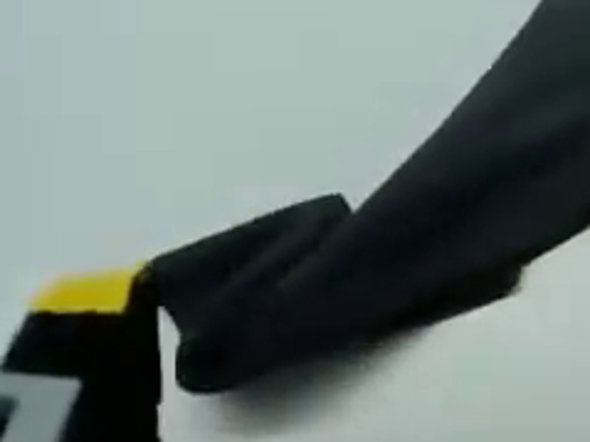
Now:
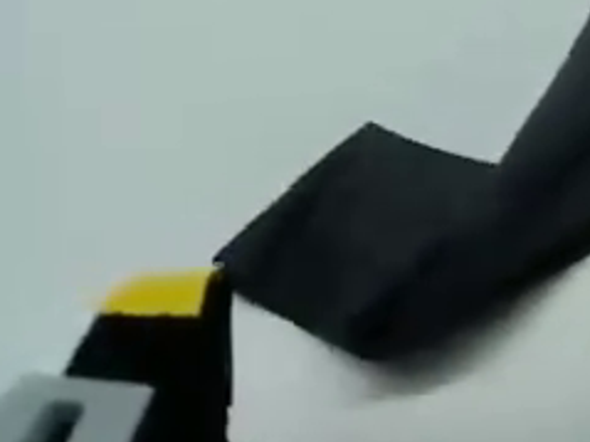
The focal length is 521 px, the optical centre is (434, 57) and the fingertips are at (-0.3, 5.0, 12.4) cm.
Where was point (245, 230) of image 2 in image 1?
[192, 245]
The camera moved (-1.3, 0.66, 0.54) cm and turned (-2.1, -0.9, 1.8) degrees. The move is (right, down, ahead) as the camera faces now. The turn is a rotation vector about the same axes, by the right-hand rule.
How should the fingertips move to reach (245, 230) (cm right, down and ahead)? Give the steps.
Same point in image 1: (192, 245)
Lens distortion: too large to triangulate
Estimated depth ≈ 18.8 cm
Right of the camera ≈ -7.5 cm
Down from the camera ≈ 6.9 cm
Offset = (right, down, depth) − fingertips = (-7.5, 6.9, 18.8) − (-0.3, 5.0, 12.4) = (-7.2, 1.9, 6.4) cm
If I closed now, would that point be between the fingertips? no
